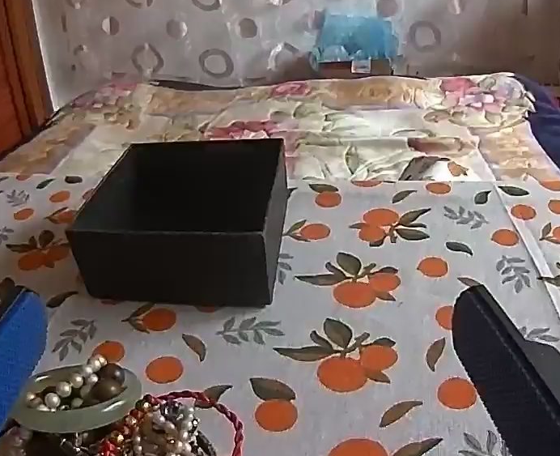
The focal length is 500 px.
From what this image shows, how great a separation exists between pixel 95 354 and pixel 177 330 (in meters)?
0.05

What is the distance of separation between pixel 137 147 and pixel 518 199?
31.6 cm

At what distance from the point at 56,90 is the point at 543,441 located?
102.43 inches

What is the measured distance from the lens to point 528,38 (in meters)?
1.91

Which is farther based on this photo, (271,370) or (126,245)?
(126,245)

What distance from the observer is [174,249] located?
289mm

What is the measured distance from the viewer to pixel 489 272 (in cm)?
31.5

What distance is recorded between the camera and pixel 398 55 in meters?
2.01

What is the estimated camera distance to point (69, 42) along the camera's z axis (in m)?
2.14

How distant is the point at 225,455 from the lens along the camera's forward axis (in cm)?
22.4

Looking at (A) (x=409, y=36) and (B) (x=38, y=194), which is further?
(A) (x=409, y=36)

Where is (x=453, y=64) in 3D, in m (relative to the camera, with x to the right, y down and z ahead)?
(0.777, -0.698, 2.024)

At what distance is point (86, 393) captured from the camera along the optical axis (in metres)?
0.22

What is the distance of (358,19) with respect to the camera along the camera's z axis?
1.99 meters

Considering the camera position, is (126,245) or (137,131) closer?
(126,245)

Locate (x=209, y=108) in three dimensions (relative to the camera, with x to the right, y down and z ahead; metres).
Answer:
(-0.208, -0.347, 1.426)

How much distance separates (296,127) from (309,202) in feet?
2.93
